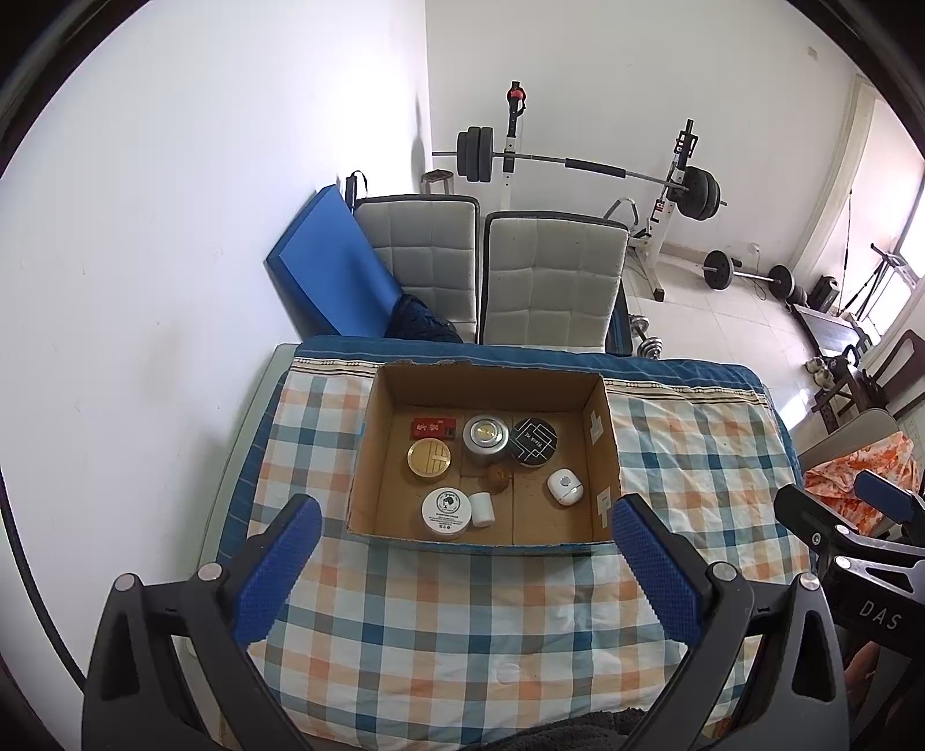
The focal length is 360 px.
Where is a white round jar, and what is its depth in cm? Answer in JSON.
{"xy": [445, 510], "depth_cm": 45.7}
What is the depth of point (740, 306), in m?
1.917
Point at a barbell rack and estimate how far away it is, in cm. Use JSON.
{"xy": [578, 165], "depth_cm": 153.4}
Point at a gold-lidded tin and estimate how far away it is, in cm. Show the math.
Position in the image: (429, 457)
Endpoints: (407, 458), (451, 458)
Apparent size = 451 − 407 = 44 px
Actual size ≈ 6.5 cm
Depth = focal length × actual size ÷ apparent size = 360 × 6.5 ÷ 44 = 53.2 cm
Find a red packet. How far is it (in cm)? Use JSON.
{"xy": [432, 427], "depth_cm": 56.3}
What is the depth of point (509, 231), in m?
0.826
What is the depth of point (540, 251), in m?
0.870
